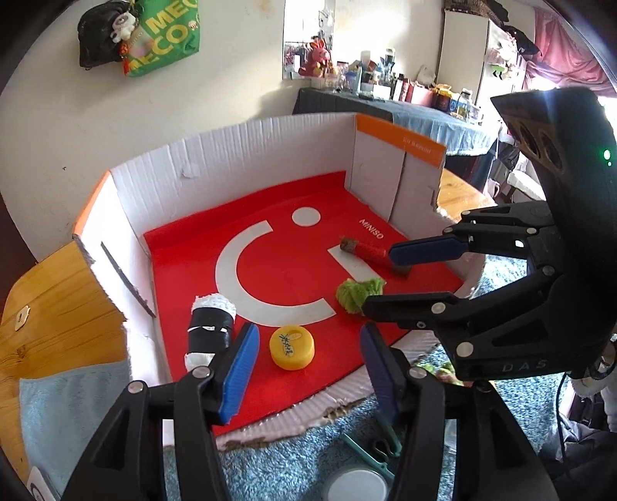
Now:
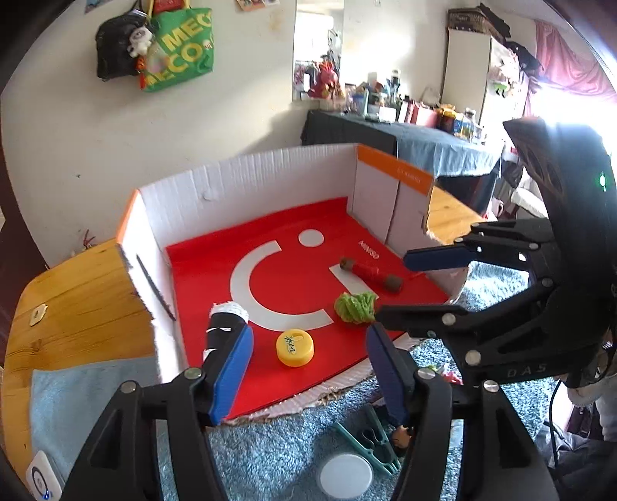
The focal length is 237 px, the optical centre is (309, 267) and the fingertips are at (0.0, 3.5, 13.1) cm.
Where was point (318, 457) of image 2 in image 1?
[324, 474]
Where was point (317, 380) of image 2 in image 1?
[320, 385]
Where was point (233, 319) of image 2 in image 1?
[218, 315]
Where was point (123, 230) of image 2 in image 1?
[85, 218]
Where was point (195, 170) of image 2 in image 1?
[172, 144]
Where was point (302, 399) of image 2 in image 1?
[303, 412]
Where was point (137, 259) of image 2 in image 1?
[104, 250]
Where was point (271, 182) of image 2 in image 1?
[259, 155]
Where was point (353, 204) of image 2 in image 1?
[352, 179]
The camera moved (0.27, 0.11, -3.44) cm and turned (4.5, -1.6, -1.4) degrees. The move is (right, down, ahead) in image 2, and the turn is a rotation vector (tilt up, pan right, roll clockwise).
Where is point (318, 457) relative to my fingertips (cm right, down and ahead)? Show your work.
Same point in image 1: (324, 474)
Lens distortion: too large to triangulate
Estimated depth ≈ 13.0 cm
Right of the camera ≈ 0.6 cm
Down from the camera ≈ 13.7 cm
From the fingertips = (right, down, depth) - fingertips = (0.6, 13.7, 13.0) - (0.0, 3.5, 13.1) = (0.6, 10.2, -0.1) cm
Is that point where the fingertips would close? no
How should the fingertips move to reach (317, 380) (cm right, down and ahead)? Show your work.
Same point in image 1: (320, 385)
Lens distortion: small
With the camera's turn undone = (320, 385) rotated by (-4.5, 1.6, 1.4) degrees = (324, 410)
Shift in y = 410 - 380 = 30 px
Pixels from centre = 410 - 267 = 143 px
Depth = (focal length · move down - pixels from centre · move ahead) / shift = (237 · 0.11 - 143 · (-3.44)) / 30 = (26.07 - (-491.92)) / 30 = 517.99 / 30 = 17.3 cm
Right of the camera ≈ 0.6 cm
Down from the camera ≈ 8.9 cm
From the fingertips = (right, down, depth) - fingertips = (0.6, 8.9, 17.3) - (0.0, 3.5, 13.1) = (0.6, 5.4, 4.2) cm
Is that point where the fingertips would close? no
